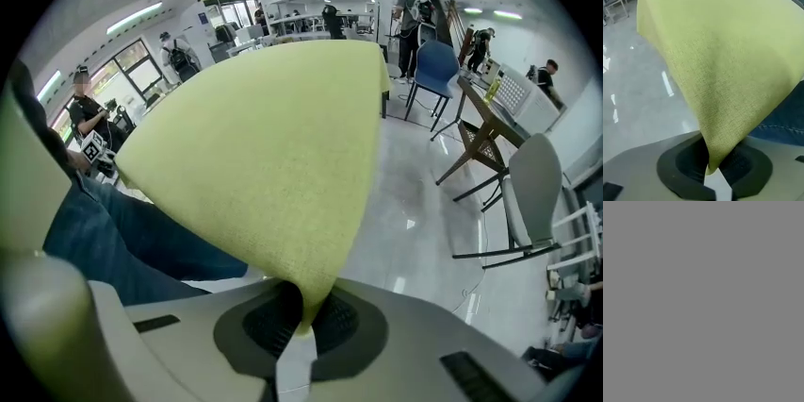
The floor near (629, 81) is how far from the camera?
Approximately 108.6 centimetres
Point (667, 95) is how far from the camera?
Approximately 108.9 centimetres
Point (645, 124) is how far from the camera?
Approximately 100.9 centimetres
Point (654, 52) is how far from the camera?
Approximately 119.3 centimetres
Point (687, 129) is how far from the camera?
Approximately 103.7 centimetres
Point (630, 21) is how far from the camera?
Approximately 133.0 centimetres
